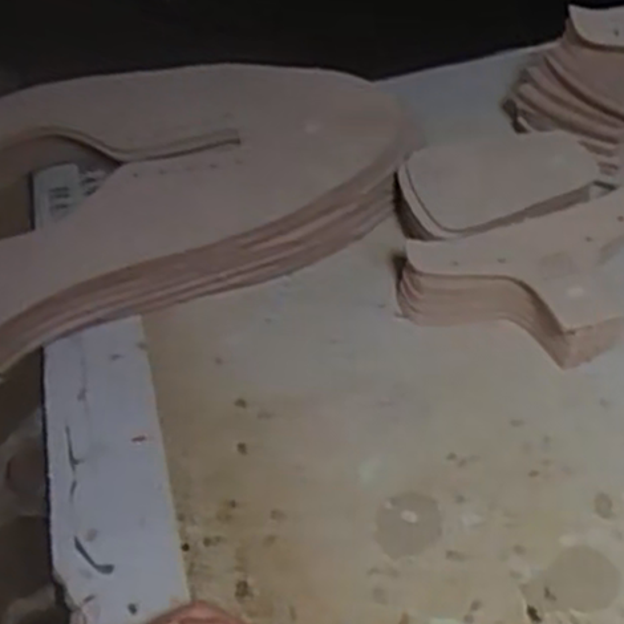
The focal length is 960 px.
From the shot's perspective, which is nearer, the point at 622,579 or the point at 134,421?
the point at 622,579

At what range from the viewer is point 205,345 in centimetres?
53.4

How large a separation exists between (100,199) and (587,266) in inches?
11.03

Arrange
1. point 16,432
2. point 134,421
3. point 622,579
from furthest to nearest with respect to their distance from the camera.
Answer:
point 16,432 > point 134,421 > point 622,579

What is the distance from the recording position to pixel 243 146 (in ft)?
1.924

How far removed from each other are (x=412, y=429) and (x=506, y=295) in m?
0.088

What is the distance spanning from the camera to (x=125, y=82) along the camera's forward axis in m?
0.640

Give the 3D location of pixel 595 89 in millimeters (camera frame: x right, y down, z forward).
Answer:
(174, -137, 580)

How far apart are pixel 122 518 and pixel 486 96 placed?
380 mm

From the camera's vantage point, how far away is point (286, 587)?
433 mm

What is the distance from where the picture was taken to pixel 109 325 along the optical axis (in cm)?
54.4

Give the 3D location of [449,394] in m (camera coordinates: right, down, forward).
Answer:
(0.071, 0.043, 0.498)

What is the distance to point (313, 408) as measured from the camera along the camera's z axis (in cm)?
50.0

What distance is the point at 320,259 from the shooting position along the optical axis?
0.569 m

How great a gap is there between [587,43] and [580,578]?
0.318 m

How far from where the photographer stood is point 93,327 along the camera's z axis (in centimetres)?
54.3

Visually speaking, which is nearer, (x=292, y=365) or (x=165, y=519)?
(x=165, y=519)

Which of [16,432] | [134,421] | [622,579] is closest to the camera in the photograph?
[622,579]

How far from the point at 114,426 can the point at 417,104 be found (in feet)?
1.060

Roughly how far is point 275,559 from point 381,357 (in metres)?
0.127

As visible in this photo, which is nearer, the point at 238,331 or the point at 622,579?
the point at 622,579

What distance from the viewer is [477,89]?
66.3 centimetres

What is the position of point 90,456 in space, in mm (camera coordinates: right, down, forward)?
(-111, 72, 493)
